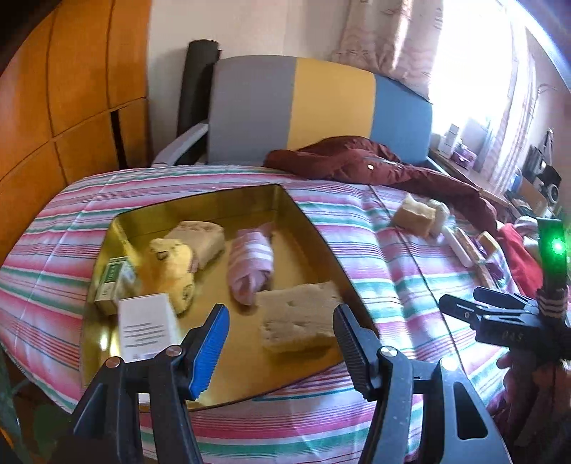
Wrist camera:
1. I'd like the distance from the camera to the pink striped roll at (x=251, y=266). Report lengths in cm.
23.3 centimetres
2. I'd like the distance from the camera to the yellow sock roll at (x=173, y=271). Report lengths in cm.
19.7 centimetres
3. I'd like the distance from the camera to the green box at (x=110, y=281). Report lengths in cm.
19.8 centimetres
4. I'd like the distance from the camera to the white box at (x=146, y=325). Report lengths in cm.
15.2 centimetres
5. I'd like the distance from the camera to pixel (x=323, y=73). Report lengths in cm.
73.6 centimetres
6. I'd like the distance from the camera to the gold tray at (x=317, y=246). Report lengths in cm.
26.4 centimetres
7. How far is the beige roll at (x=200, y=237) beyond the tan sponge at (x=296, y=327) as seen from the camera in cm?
8.3 centimetres
